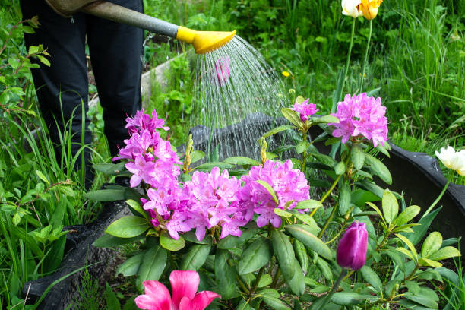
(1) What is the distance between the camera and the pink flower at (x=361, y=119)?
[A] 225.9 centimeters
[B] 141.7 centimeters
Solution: B
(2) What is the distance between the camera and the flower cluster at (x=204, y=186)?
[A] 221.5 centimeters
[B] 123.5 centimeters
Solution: B
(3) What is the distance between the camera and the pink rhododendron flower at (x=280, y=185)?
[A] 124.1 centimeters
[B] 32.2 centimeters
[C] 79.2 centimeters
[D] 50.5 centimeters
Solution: A
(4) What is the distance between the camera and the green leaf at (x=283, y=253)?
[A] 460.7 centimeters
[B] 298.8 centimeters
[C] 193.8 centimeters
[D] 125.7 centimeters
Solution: D
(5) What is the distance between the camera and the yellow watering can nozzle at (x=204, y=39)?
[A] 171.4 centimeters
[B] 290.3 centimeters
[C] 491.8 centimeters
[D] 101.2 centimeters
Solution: A
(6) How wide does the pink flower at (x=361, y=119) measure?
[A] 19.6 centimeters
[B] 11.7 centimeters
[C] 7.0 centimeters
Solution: B
